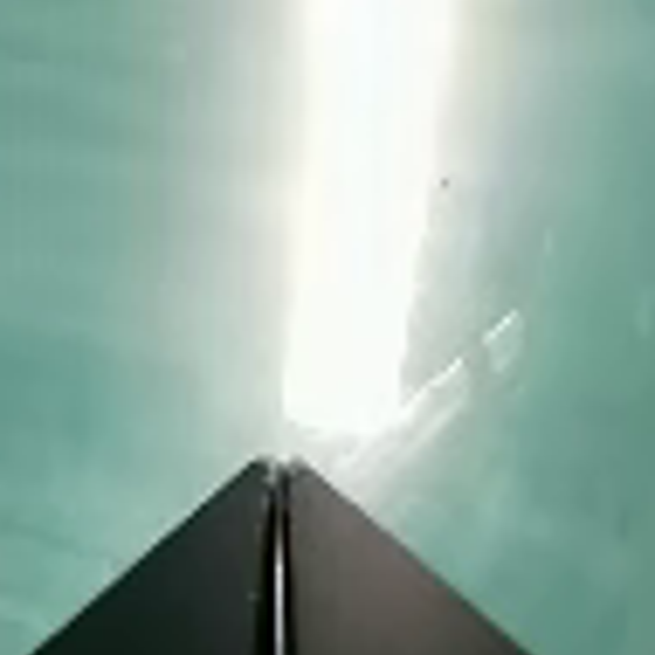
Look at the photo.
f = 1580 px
<question>is the surface at [472, 106] closer than 58 cm to the camera
Write 1 for yes and 0 for no.</question>
<answer>1</answer>
<question>I want to know how far the surface at [134, 141] is from the camera.</question>
<answer>33 cm</answer>
<question>How far into the scene is the surface at [148, 196], counting from the camera?</question>
<answer>33 cm</answer>
<question>what depth is the surface at [644, 458] at</question>
<answer>31 cm</answer>
<question>What's the length of the vector from the surface at [148, 196] to the surface at [382, 148]?</question>
<answer>5 cm</answer>
<question>Based on this photo, what's the distance between the surface at [472, 106] and the surface at [134, 141]?</question>
<answer>7 cm</answer>
<question>distance from camera to the surface at [499, 451]?</question>
<answer>32 cm</answer>
<question>Please verify whether the lens is less than 57 cm from the surface at [382, 148]. Write 1 for yes and 0 for no.</question>
<answer>1</answer>
